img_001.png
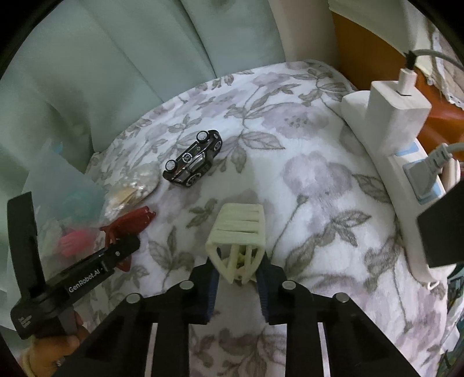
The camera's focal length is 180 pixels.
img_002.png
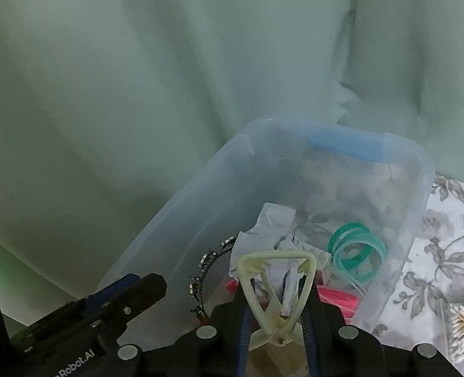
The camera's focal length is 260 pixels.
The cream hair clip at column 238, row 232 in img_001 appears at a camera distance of 0.10 metres.
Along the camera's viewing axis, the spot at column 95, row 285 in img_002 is 0.27 metres out.
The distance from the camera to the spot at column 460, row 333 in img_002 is 0.17 metres.
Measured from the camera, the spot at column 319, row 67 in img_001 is 0.20 metres away.
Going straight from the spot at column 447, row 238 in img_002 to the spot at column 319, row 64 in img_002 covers 0.31 metres.
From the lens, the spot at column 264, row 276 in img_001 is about 0.09 metres away.
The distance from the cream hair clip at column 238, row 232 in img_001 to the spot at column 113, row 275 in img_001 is 0.21 metres.
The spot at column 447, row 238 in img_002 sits 0.26 metres from the camera.
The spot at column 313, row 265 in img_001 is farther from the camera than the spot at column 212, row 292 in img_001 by 0.03 metres.
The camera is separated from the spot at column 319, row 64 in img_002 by 0.33 metres.
